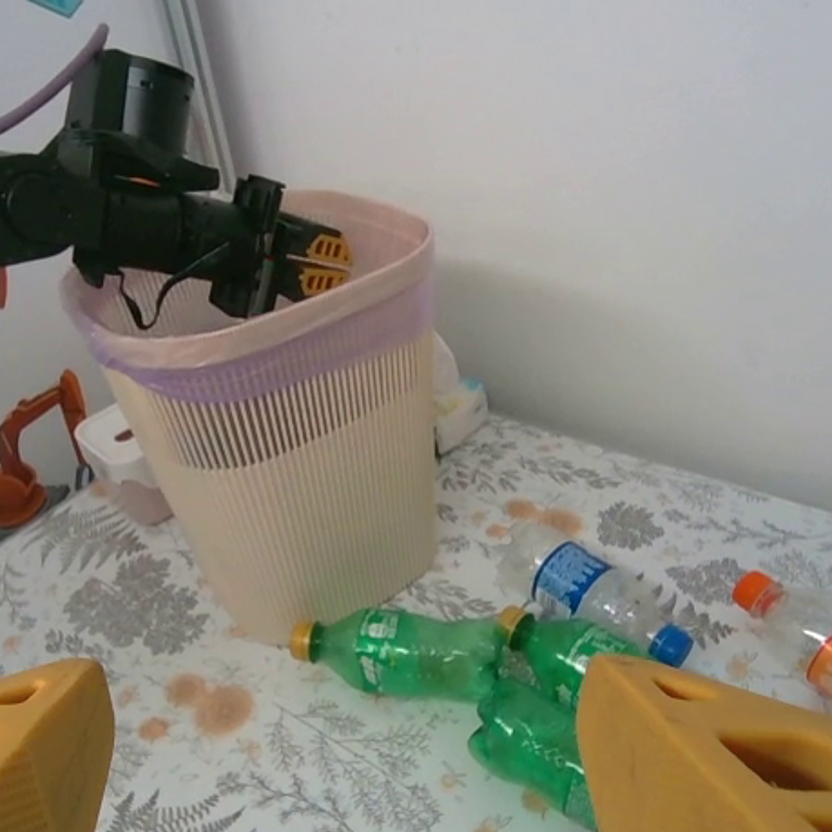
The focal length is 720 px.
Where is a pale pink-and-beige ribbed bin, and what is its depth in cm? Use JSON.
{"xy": [280, 425], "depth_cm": 46.3}
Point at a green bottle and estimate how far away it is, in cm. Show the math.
Position in the image: (401, 653)
Edges: (290, 643), (498, 662)
Apparent size = √((498 − 290)² + (662 − 643)²) = 209 px
Real size ≈ 15.6 cm
Distance = focal length × real size / apparent size = 720 × 15.6 / 209 = 53.7 cm
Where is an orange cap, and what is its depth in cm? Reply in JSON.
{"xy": [756, 590], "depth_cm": 51.7}
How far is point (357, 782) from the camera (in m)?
0.489
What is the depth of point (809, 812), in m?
0.058
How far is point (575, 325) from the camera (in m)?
0.755
